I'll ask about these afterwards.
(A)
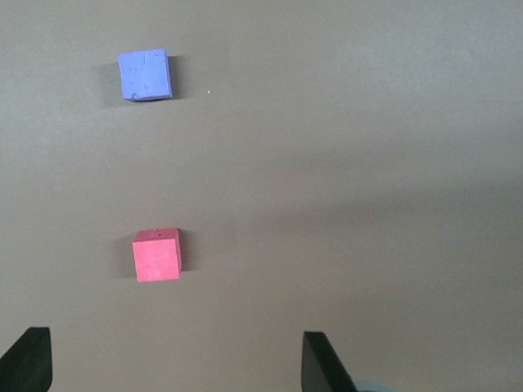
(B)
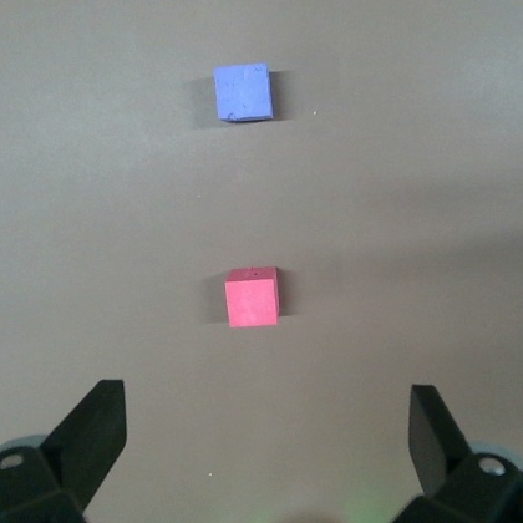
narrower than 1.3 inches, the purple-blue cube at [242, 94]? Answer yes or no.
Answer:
no
